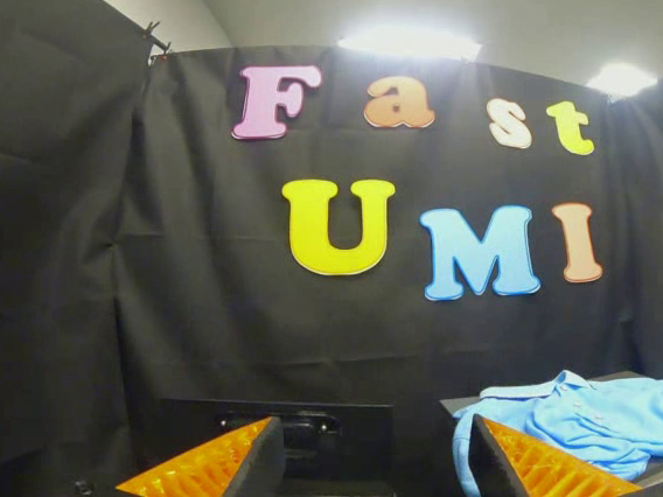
> what depth is the spot at pixel (x=434, y=212) at
Report lengths in millimetres. Number only.
1093
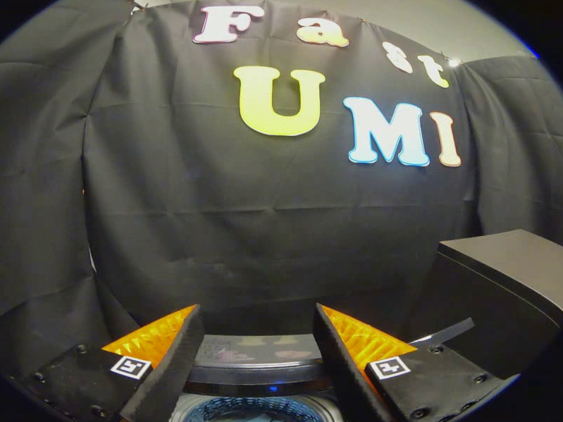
> what depth is the spot at pixel (x=363, y=144) at
Report lengths in millimetres. Number only.
774
